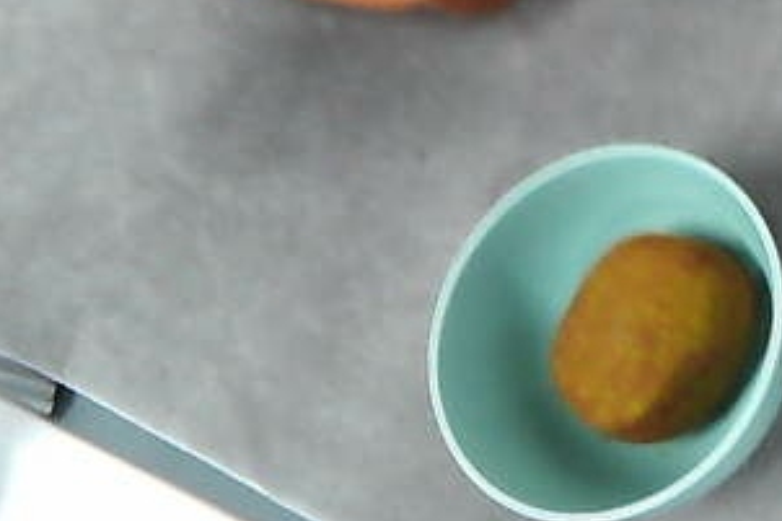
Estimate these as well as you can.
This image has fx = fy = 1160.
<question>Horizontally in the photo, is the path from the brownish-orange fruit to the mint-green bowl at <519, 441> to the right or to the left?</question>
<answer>Left</answer>
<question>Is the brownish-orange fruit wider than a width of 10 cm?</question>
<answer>No</answer>
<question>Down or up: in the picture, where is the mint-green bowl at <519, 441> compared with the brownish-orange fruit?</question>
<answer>Down</answer>
